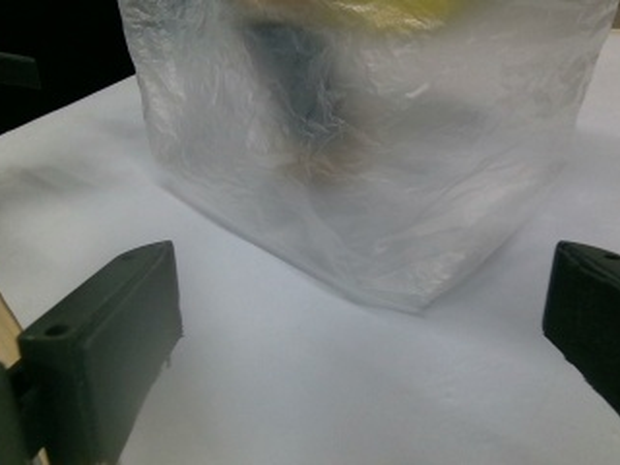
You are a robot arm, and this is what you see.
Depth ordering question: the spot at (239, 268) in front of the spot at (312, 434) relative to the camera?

no

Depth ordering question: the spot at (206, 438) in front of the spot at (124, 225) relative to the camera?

yes

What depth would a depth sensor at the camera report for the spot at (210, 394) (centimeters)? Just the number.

19.3

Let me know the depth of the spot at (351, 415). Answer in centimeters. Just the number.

17.1

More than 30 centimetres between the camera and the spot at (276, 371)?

no

